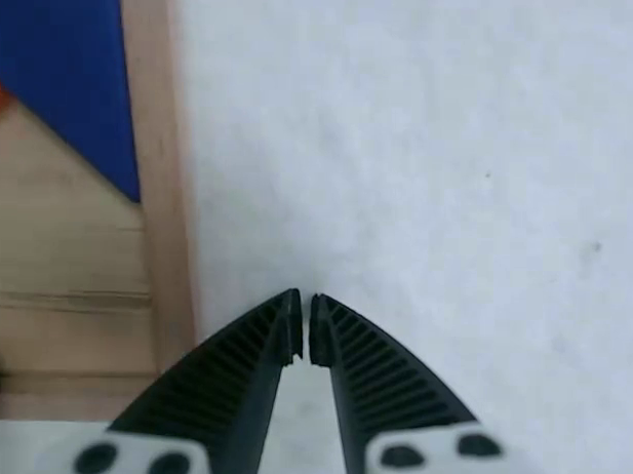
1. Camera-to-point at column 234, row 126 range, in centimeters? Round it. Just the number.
11
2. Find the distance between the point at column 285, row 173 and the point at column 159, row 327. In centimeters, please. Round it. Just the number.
5
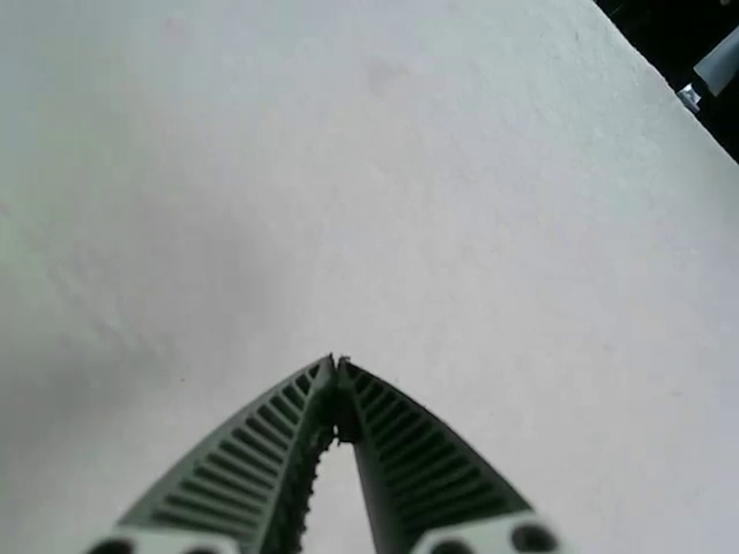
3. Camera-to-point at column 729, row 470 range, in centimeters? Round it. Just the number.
22
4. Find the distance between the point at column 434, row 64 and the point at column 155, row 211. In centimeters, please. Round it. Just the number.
14
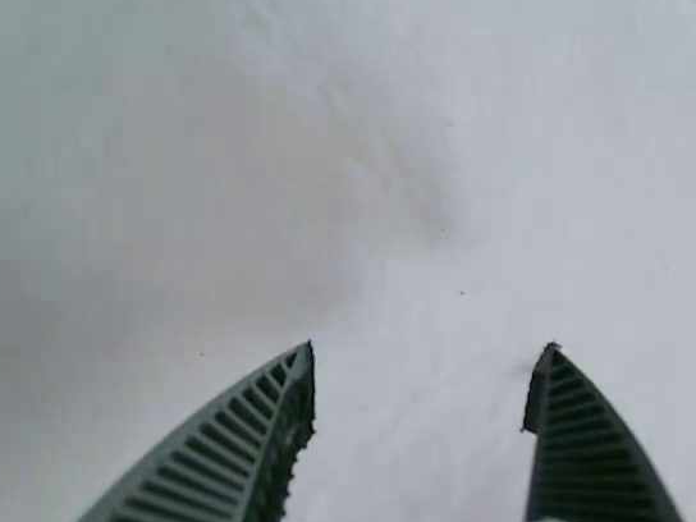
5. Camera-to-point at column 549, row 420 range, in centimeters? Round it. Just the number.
10
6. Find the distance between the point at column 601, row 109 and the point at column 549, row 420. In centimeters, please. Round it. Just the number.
11
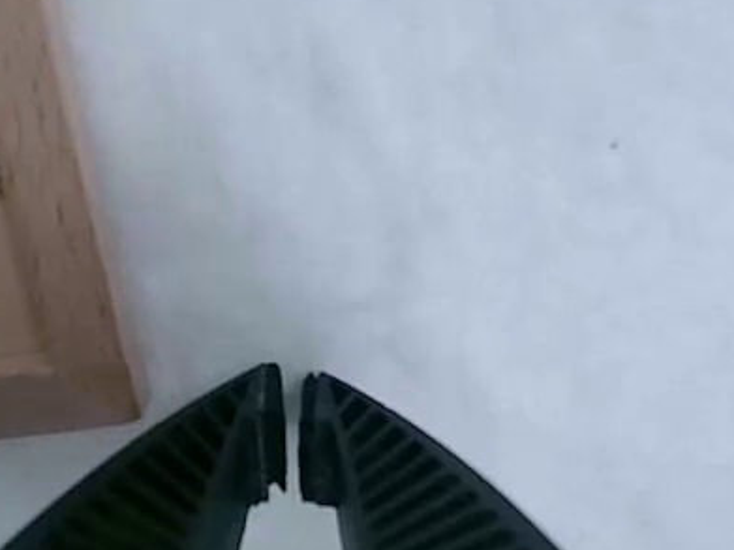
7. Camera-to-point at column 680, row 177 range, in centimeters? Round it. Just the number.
12
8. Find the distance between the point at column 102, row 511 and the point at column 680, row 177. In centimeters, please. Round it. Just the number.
8
